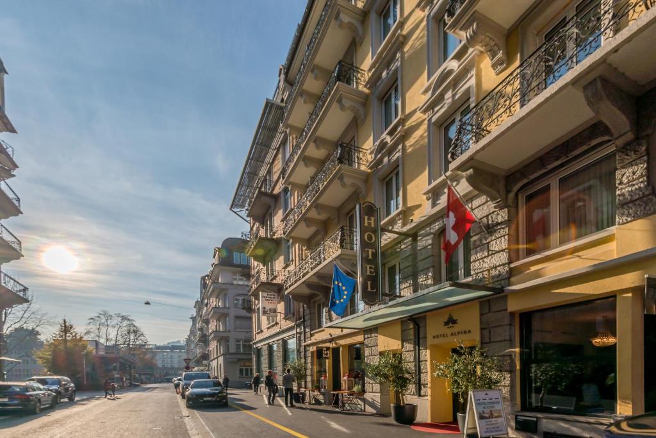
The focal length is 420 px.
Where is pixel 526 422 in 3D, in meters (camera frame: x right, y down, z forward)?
(3.85, 3.93, 8.14)

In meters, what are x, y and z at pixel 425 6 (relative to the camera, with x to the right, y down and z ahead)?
(2.99, -6.53, 12.97)

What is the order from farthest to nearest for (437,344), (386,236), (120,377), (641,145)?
(120,377)
(386,236)
(437,344)
(641,145)

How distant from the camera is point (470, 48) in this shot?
34.7ft

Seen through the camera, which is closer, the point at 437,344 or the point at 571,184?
the point at 571,184

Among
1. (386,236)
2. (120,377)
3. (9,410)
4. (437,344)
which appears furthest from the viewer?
(120,377)

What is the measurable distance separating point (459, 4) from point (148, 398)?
2978cm

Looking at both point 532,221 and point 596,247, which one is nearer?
point 596,247

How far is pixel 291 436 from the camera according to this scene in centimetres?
1047

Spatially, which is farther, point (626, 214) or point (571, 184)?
point (571, 184)

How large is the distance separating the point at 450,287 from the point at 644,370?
3389 millimetres

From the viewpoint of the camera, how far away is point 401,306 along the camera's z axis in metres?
11.5

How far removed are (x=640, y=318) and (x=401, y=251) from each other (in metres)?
7.51

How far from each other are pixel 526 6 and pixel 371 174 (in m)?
7.81

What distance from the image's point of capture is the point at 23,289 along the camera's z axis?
30.4 meters

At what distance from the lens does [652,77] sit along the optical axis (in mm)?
6555

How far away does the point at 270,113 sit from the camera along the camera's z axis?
2738cm

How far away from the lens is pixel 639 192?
6.57 meters

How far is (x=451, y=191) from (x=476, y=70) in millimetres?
3144

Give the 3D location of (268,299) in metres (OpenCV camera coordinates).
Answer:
(-3.69, 5.03, 26.25)

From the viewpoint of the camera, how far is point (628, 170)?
6.82 m

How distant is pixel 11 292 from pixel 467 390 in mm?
32158

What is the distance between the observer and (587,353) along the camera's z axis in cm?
748
